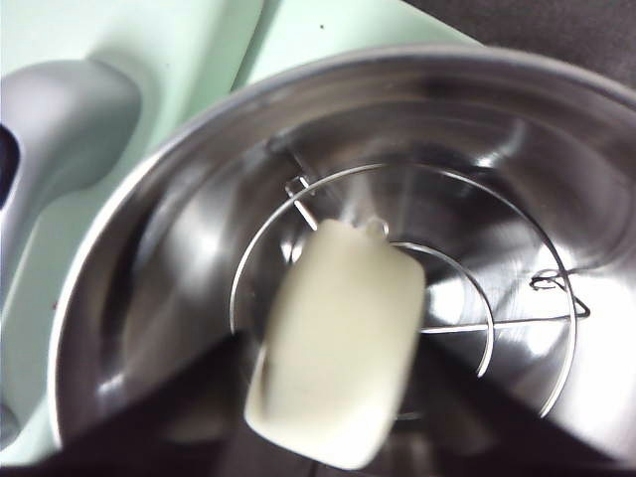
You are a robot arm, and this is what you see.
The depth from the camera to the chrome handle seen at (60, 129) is 10.9 centimeters.
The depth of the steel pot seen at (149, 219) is 10.2 centimeters.
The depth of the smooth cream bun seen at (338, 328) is 9.9 centimeters.
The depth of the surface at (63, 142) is 11.0 centimeters.
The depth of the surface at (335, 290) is 10.0 centimeters.
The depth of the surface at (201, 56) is 12.8 centimeters.
